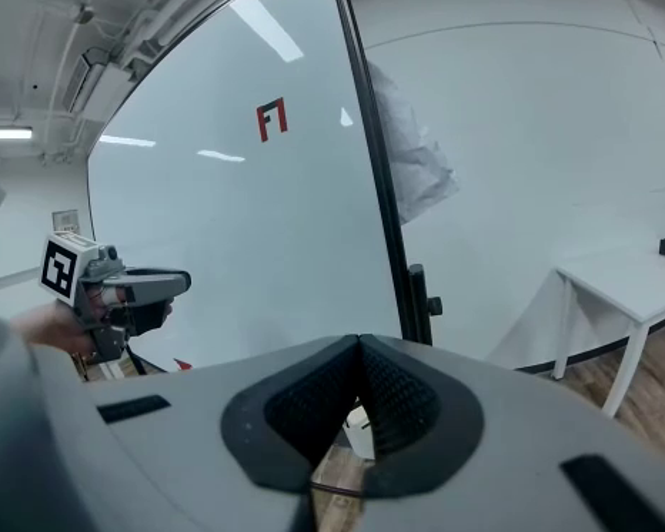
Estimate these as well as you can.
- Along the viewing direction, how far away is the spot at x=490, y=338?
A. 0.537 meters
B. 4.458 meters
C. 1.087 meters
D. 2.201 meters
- C. 1.087 meters
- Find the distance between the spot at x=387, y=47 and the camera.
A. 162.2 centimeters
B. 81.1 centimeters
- B. 81.1 centimeters
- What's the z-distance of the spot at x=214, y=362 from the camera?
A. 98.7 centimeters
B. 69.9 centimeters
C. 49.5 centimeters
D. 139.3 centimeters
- C. 49.5 centimeters
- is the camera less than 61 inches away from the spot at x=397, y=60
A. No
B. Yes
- B. Yes
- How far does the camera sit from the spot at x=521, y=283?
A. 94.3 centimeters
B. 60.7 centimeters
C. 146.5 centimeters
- A. 94.3 centimeters
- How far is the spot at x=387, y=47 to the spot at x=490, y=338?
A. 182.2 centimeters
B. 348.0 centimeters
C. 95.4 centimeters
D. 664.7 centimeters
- A. 182.2 centimeters
